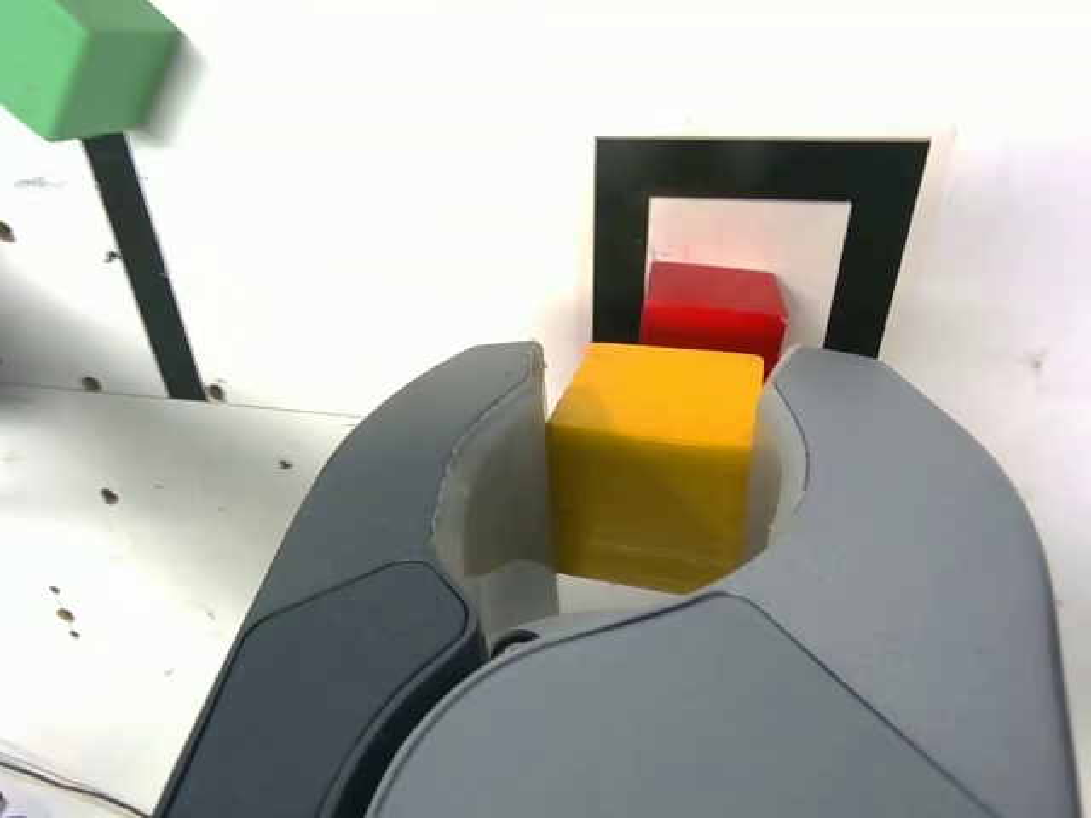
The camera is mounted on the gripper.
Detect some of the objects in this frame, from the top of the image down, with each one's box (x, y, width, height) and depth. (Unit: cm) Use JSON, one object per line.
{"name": "green cube", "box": [0, 0, 181, 141], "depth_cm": 19.0}
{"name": "red cube", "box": [639, 261, 149, 116], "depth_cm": 19.0}

